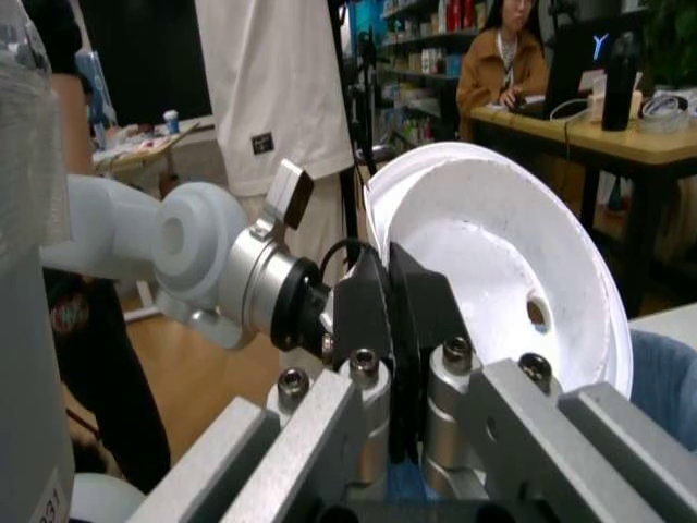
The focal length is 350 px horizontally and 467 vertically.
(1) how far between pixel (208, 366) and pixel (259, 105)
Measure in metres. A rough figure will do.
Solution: approx 1.2 m
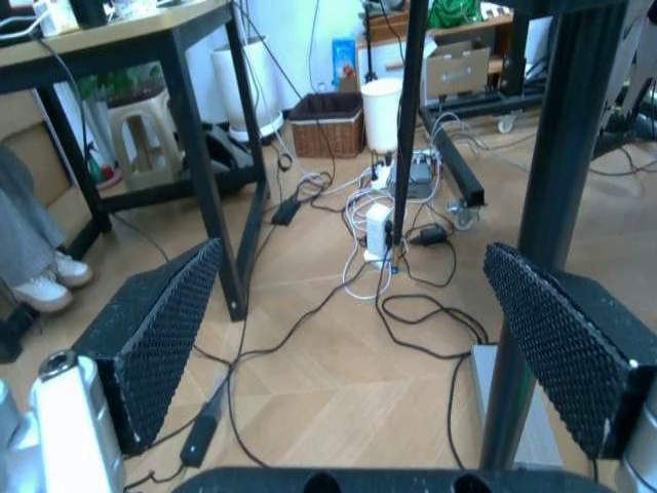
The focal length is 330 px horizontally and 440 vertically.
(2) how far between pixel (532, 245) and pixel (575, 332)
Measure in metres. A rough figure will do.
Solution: approx 0.3 m
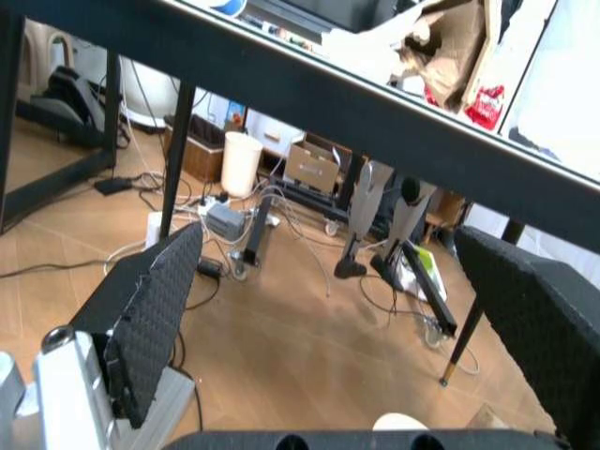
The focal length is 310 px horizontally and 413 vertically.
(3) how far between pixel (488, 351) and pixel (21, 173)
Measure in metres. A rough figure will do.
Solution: approx 2.4 m
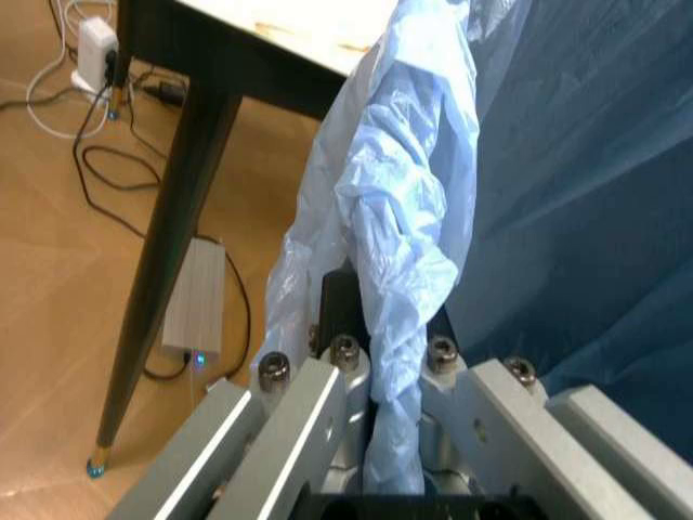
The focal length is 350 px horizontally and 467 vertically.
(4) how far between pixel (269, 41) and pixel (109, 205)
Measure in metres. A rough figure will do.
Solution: approx 0.9 m
